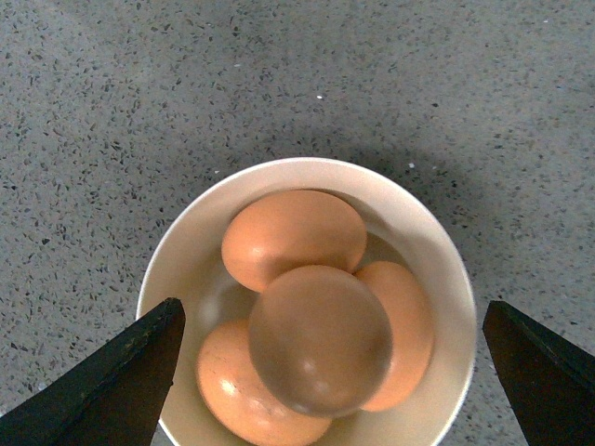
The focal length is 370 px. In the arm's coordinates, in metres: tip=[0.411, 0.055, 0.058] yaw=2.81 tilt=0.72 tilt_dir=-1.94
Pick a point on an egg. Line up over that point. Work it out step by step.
Egg: pixel (290, 229)
Going straight down, the gripper lands at: (326, 310)
Offset right in the picture ≈ -0.010 m
Offset up in the picture ≈ 0.027 m
Picture right, in the arm's axes = (cos(yaw), sin(yaw)) = (cos(2.81), sin(2.81)) = (-0.946, 0.326)
Picture up, in the arm's axes = (-sin(yaw), cos(yaw)) = (-0.326, -0.946)
Move = offset right · picture right + offset up · picture up = -0.010 · (-0.946, 0.326) + 0.027 · (-0.326, -0.946) = (0.001, -0.029) m
New position = tip + move = (0.411, 0.055) + (0.001, -0.029) = (0.412, 0.026) m
Length of the move = √(0.001² + (-0.029)²) = 0.029 m
Lined up before moving (within 0.02 m)? 0.029 ≥ 0.02, so no
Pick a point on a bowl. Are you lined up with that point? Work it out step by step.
Bowl: pixel (187, 271)
Going straight down, the gripper lands at: (326, 310)
Offset right in the picture ≈ -0.049 m
Offset up in the picture ≈ 0.012 m
Picture right, in the arm's axes = (cos(yaw), sin(yaw)) = (cos(2.81), sin(2.81)) = (-0.946, 0.326)
Picture up, in the arm's axes = (-sin(yaw), cos(yaw)) = (-0.326, -0.946)
Move = offset right · picture right + offset up · picture up = -0.049 · (-0.946, 0.326) + 0.012 · (-0.326, -0.946) = (0.042, -0.027) m
New position = tip + move = (0.411, 0.055) + (0.042, -0.027) = (0.453, 0.028) m
Length of the move = √(0.042² + (-0.027)²) = 0.050 m
Lined up (within 0.02 m)? 0.050 ≥ 0.02, so no
